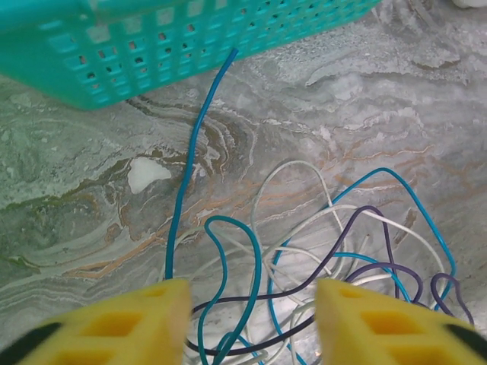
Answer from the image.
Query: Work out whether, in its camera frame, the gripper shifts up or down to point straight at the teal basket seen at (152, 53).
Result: Per the wrist feed, pointing the jaws at the teal basket seen at (152, 53) needs a move up.
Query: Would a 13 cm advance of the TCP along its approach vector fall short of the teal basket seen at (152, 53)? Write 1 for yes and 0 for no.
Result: 0
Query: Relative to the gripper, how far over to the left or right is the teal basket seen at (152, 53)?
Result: I need to move sideways to line up with the teal basket seen at (152, 53), and the move is 4.0 cm to the left.
